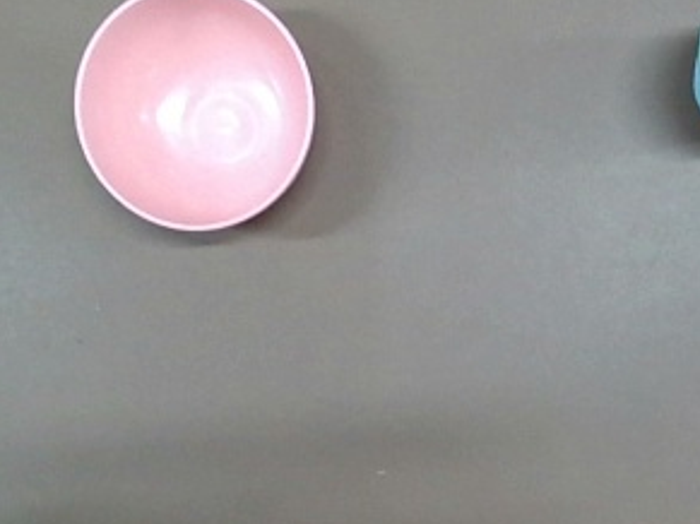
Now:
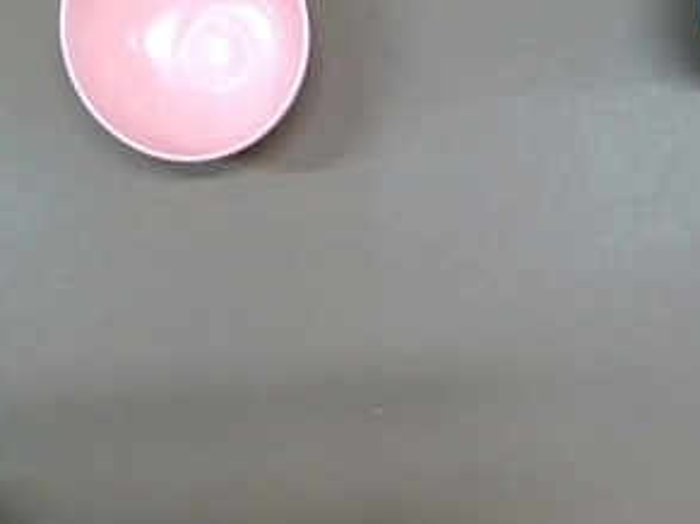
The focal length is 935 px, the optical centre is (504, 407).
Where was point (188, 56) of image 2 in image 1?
[198, 129]
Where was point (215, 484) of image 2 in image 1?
out of view
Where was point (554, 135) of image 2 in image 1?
[551, 203]
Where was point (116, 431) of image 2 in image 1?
[122, 492]
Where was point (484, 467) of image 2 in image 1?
out of view
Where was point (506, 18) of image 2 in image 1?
[504, 91]
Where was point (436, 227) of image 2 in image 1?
[437, 291]
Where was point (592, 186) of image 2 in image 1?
[589, 251]
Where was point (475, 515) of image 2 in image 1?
out of view
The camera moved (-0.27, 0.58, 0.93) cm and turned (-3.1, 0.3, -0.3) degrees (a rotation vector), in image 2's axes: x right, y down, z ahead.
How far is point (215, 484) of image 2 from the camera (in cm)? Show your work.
In image 1: out of view, so can't triangulate
Depth by eye ~ 59.1 cm
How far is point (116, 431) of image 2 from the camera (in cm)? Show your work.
In image 1: (122, 492)
Lens distortion: small
With the camera's turn undone = (122, 492) rotated by (3.1, -0.3, 0.3) degrees = (117, 439)
Disparity in y = 439 - 431 = 8 px, too small to triangulate
Depth by eye ~ 58.8 cm
